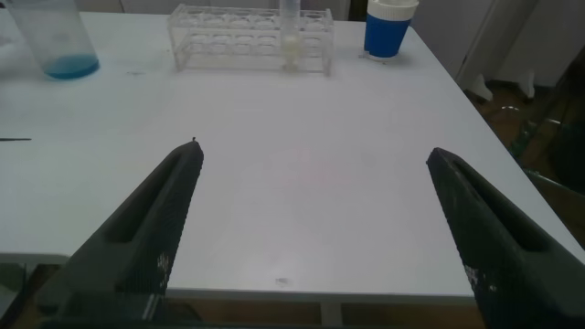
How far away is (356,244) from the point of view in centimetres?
25.3

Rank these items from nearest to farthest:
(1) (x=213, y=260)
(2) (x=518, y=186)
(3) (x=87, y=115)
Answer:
(1) (x=213, y=260), (2) (x=518, y=186), (3) (x=87, y=115)

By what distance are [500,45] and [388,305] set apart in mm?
1899

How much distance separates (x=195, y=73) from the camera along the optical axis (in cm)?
45.6

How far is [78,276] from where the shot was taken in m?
0.064

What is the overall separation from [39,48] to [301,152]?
386mm

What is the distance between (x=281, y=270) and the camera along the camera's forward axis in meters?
0.234

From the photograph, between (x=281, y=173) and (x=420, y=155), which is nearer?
(x=281, y=173)

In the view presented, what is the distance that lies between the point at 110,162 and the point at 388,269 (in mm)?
296

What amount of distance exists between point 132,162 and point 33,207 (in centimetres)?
9.2

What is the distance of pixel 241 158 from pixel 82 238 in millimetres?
161

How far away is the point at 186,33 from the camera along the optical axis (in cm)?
43.6

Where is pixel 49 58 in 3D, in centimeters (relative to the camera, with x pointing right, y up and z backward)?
(-33.3, 15.2, -40.7)

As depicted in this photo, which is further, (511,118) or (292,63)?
(511,118)

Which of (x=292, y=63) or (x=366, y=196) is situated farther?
(x=292, y=63)

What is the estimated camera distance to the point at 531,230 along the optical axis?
7.9 cm

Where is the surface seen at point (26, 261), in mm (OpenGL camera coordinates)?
(-218, -78, -243)

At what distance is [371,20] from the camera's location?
468mm

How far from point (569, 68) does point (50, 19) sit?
1.237 meters

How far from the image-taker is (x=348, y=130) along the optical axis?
0.367 meters

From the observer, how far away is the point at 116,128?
357 millimetres

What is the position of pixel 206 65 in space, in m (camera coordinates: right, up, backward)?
(-0.134, 0.163, -0.471)

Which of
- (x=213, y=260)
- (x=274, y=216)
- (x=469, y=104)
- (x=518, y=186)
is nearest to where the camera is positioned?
(x=213, y=260)
